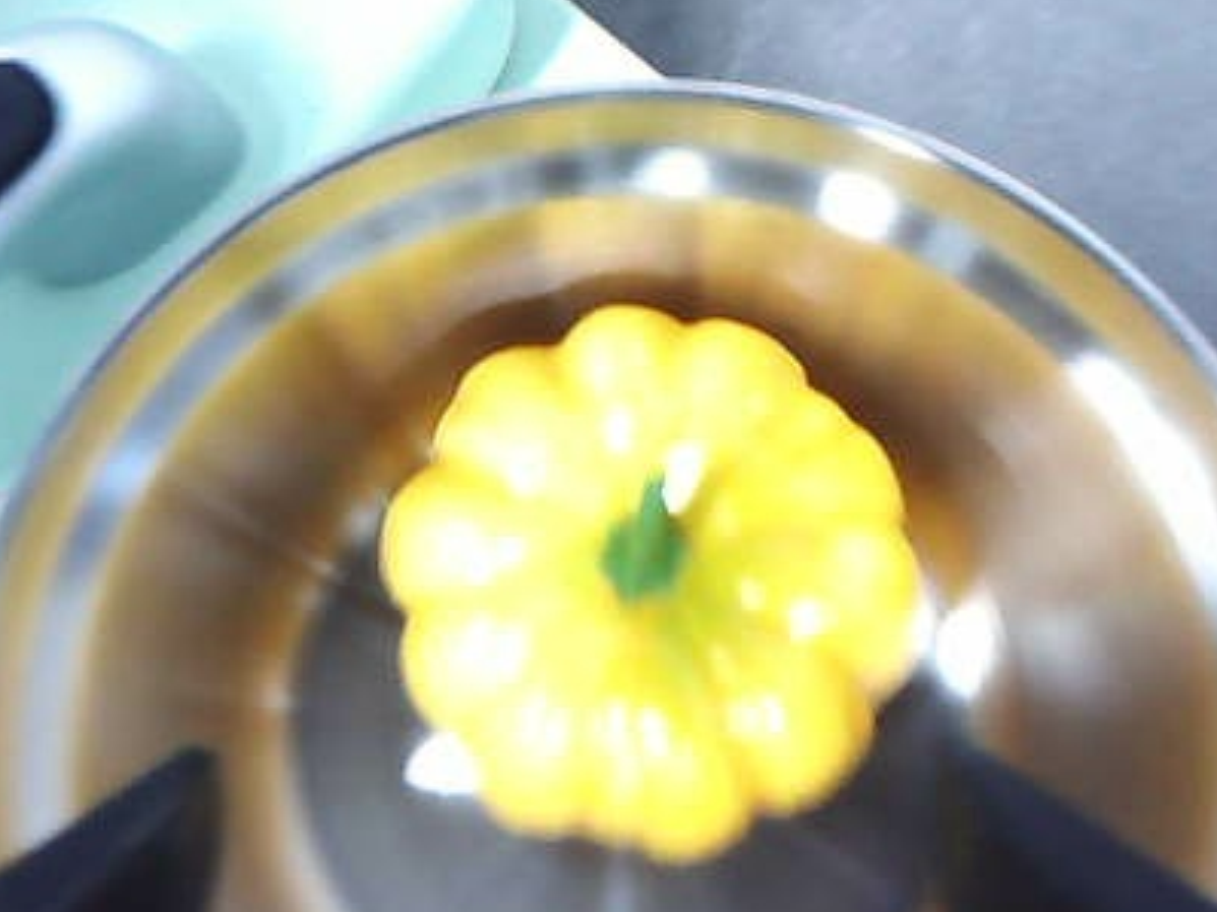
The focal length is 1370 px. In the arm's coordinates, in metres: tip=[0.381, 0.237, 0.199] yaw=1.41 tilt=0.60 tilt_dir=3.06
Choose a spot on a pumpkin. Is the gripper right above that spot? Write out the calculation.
Pumpkin: at (657, 574)
Going straight down, the gripper lands at: (598, 786)
Error right in the image ≈ 0.008 m
Error up in the image ≈ 0.028 m
Image right, in the arm's axes = (cos(yaw), sin(yaw)) = (cos(1.41), sin(1.41)) = (0.160, 0.987)
Image up, in the arm's axes = (-sin(yaw), cos(yaw)) = (-0.987, 0.160)
Move = error right · image right + error up · image up = 0.008 · (0.160, 0.987) + 0.028 · (-0.987, 0.160) = (-0.026, 0.012) m
Goal = tip + move = (0.381, 0.237) + (-0.026, 0.012) = (0.355, 0.249) m
Length of the move = √((-0.026)² + 0.012²) = 0.029 m
Lined up (within 0.02 m)? 0.029 ≥ 0.02, so no
